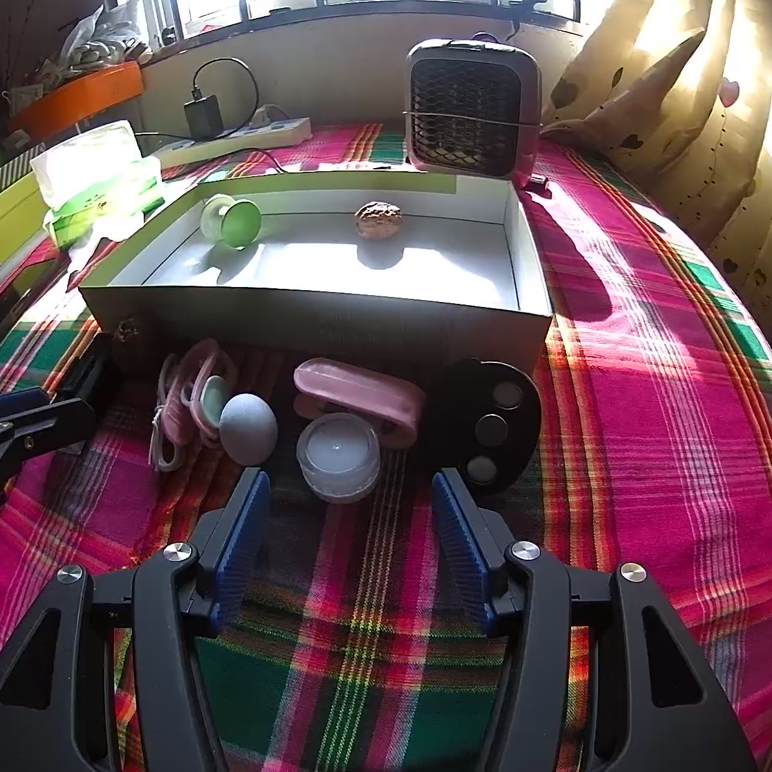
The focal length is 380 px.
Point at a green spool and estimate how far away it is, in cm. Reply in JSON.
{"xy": [230, 218], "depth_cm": 22.7}
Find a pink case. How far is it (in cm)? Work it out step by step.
Pixel: (360, 399)
Edges: (295, 384), (419, 421)
Apparent span = √((419 - 295)² + (421 - 384)²) = 129 px
Actual span ≈ 4.5 cm
Depth = focal length × actual span / apparent span = 380 × 4.5 / 129 = 13.3 cm
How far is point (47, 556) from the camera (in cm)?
11.5
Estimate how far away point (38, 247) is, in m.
0.360
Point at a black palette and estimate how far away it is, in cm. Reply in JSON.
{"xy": [494, 427], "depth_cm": 11.6}
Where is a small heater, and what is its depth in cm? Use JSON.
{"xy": [473, 112], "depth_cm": 23.9}
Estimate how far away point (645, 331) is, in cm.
16.6
